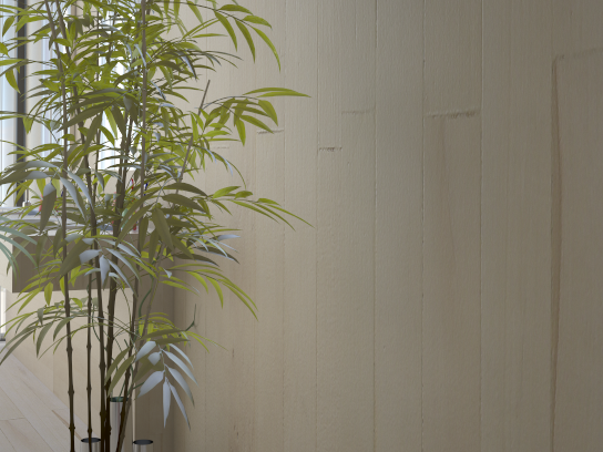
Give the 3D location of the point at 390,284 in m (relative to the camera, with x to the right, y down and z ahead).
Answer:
(0.18, 0.12, 2.05)

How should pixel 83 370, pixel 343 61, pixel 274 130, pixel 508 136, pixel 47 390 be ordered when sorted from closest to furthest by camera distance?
pixel 508 136
pixel 343 61
pixel 274 130
pixel 83 370
pixel 47 390

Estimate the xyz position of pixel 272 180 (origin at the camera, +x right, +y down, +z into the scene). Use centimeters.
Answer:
(-8, -12, 256)

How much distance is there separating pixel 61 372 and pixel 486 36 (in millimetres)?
2926

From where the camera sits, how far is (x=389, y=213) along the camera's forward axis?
205 cm

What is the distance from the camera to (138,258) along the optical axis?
182 centimetres

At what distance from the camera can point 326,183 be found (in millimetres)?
2292

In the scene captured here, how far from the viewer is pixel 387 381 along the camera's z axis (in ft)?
6.80

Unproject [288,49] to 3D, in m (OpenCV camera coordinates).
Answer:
(-0.03, -0.45, 2.46)

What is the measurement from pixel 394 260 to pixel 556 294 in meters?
0.49

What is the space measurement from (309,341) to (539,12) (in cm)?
106

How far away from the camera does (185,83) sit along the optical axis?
313cm

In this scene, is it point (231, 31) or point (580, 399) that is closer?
point (580, 399)

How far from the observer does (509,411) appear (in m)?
1.72

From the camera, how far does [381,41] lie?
206 centimetres

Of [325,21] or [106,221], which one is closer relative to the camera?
[106,221]

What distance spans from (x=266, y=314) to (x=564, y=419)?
1.13 m

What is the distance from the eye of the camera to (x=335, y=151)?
2250mm

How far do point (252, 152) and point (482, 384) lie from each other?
1107 millimetres

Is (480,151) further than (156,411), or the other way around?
(156,411)

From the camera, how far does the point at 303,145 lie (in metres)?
2.39

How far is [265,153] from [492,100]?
962mm

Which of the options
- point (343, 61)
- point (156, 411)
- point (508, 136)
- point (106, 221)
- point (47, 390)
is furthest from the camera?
point (47, 390)
